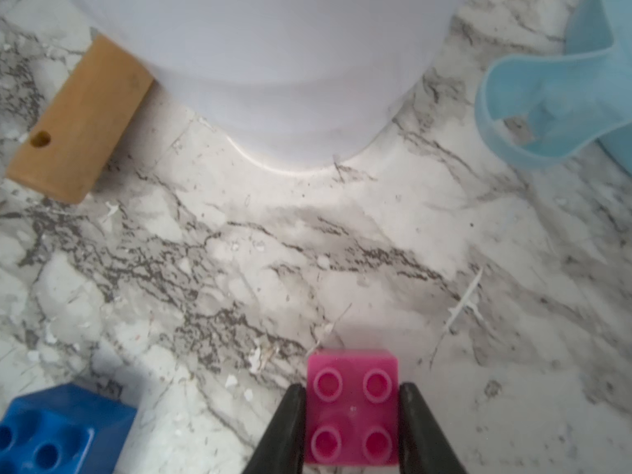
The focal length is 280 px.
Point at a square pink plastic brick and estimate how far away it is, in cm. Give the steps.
Position in the image: (352, 379)
Opposite edges: (306, 407), (397, 408)
Size in pixels = √((397 - 306)² + (408 - 407)²) = 91 px
Actual size ≈ 2.9 cm
Depth = focal length × actual size / size in pixels = 280 × 2.9 / 91 = 8.9 cm
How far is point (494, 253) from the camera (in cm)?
12.3
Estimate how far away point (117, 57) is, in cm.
11.8
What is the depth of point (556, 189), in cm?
13.0
